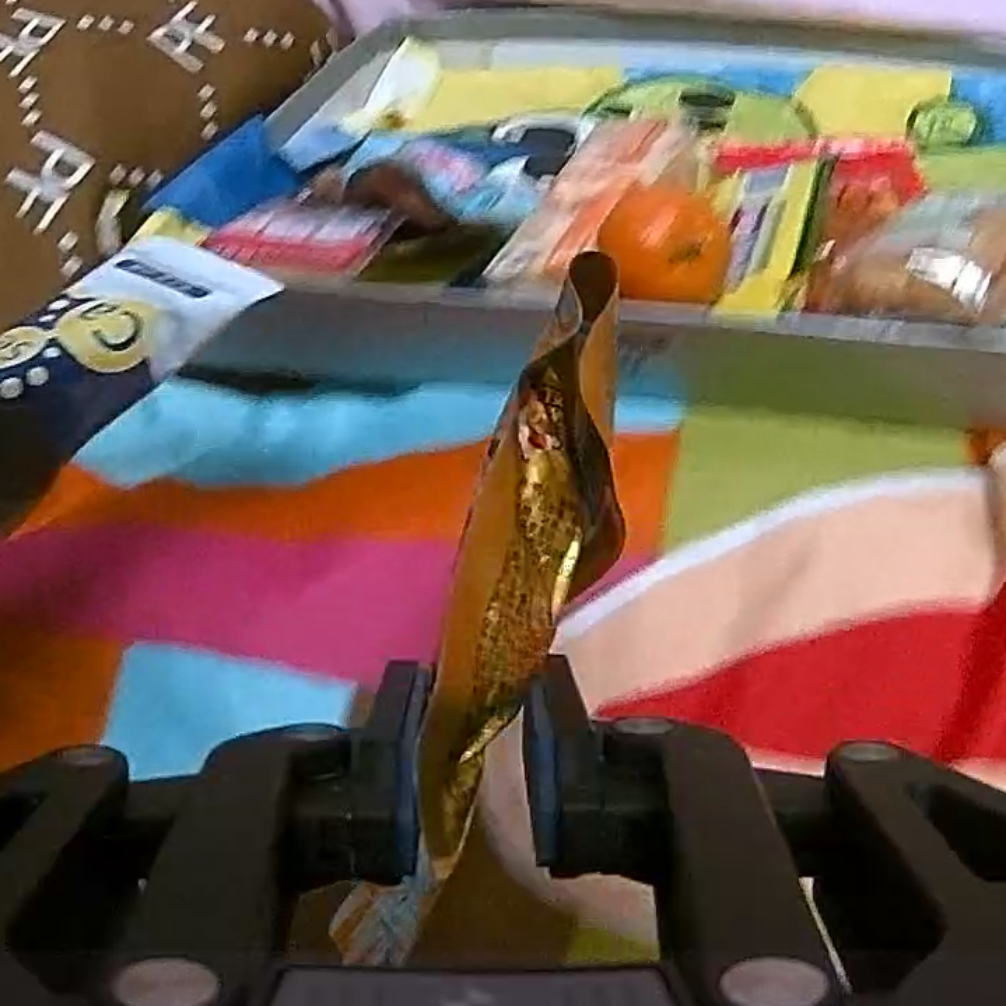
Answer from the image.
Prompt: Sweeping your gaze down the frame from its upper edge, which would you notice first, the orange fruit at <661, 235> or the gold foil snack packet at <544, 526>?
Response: The orange fruit.

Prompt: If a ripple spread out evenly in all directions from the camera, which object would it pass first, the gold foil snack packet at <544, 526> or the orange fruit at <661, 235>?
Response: The gold foil snack packet.

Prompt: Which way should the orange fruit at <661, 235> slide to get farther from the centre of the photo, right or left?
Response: Right.

